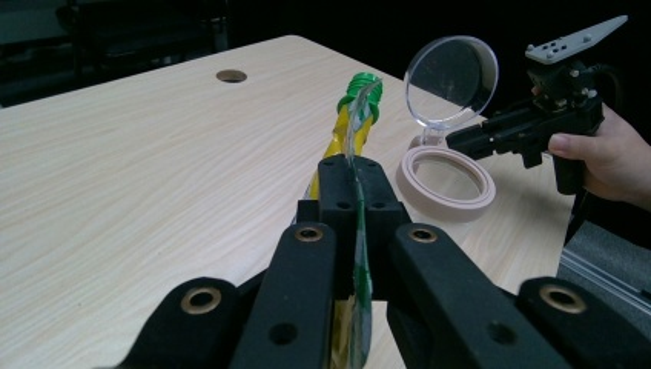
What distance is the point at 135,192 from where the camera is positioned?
1.087 feet

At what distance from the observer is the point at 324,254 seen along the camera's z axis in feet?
0.23

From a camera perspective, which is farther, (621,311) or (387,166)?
(621,311)

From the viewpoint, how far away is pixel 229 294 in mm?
61

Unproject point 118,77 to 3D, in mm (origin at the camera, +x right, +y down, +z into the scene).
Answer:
(-696, -361, 1115)

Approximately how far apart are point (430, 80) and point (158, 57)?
3.862 feet

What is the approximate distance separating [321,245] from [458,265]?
0.091ft

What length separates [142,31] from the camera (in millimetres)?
1135

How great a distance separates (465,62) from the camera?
10.99 inches

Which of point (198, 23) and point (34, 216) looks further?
point (198, 23)

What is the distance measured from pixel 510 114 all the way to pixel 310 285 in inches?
14.98

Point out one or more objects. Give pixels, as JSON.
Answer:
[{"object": "clear lid", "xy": [452, 73]}]

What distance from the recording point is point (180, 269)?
0.911ft

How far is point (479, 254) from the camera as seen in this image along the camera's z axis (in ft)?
1.12

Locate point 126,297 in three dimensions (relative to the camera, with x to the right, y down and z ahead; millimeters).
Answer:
(-152, 86, 254)

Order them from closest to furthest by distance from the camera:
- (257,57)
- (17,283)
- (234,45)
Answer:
(17,283) → (257,57) → (234,45)

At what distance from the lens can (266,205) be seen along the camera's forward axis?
1.138ft

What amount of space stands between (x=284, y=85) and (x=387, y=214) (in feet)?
1.65
